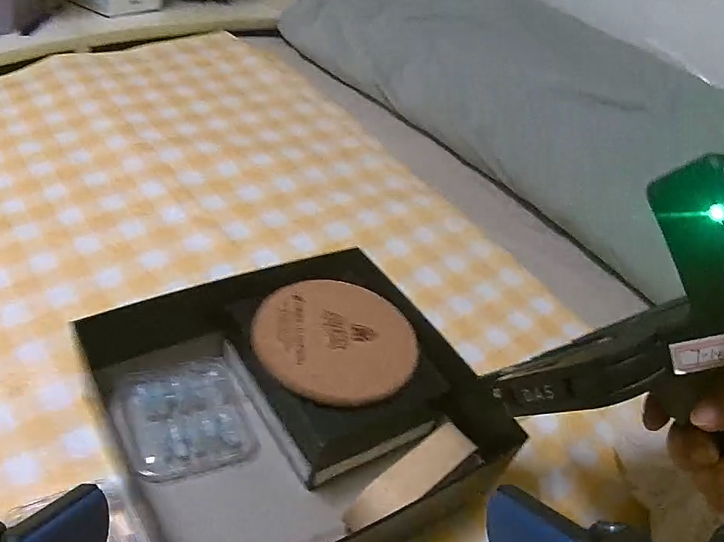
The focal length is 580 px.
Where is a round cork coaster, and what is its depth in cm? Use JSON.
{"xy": [331, 340], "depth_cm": 33.2}
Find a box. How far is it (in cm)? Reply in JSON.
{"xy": [241, 536], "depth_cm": 30.1}
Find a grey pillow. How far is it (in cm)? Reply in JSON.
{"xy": [554, 107], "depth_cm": 56.4}
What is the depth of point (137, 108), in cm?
55.0
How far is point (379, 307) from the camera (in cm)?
35.7
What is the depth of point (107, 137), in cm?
50.9
